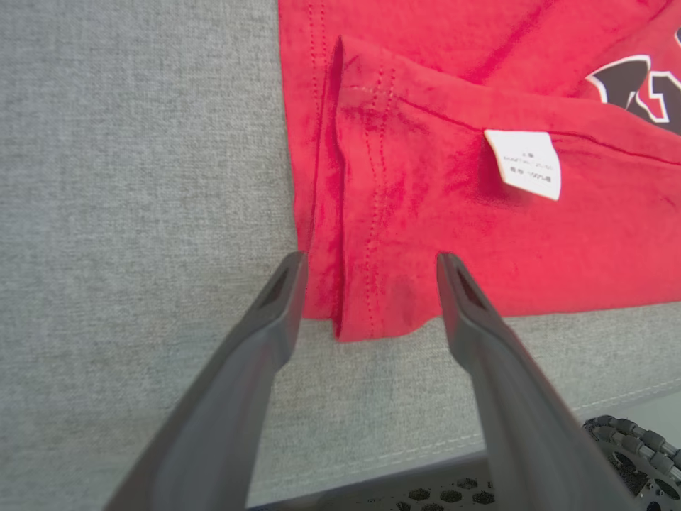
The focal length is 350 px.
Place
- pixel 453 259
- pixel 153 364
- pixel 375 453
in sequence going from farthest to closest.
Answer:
pixel 375 453 > pixel 153 364 > pixel 453 259

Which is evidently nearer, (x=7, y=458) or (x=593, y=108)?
(x=7, y=458)

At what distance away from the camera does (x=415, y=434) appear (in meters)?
0.145

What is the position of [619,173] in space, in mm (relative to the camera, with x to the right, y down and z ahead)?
(133, -39, 153)

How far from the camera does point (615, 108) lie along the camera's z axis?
0.143m

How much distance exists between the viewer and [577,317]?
0.517 ft

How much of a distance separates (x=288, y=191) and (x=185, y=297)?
5.2cm

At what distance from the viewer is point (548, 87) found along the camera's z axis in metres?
0.149

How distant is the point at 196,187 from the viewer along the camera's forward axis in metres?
0.125

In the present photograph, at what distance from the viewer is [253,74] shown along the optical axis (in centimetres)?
13.0

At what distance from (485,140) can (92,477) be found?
0.623 ft

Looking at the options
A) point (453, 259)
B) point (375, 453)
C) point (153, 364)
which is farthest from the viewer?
point (375, 453)

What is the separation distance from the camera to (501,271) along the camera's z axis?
0.478 feet

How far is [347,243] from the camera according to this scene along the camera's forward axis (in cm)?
12.6

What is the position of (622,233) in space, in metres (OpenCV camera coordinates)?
(0.139, -0.011, 0.159)

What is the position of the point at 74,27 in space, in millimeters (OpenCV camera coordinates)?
(-94, -80, 120)

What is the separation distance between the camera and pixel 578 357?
0.525ft

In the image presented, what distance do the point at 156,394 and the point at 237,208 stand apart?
2.78 inches

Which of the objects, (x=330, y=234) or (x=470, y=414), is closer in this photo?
(x=330, y=234)

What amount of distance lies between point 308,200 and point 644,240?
0.169 m

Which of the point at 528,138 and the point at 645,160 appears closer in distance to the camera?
the point at 528,138

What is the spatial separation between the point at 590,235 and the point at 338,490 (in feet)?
0.524

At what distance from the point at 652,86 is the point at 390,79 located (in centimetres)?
15.9
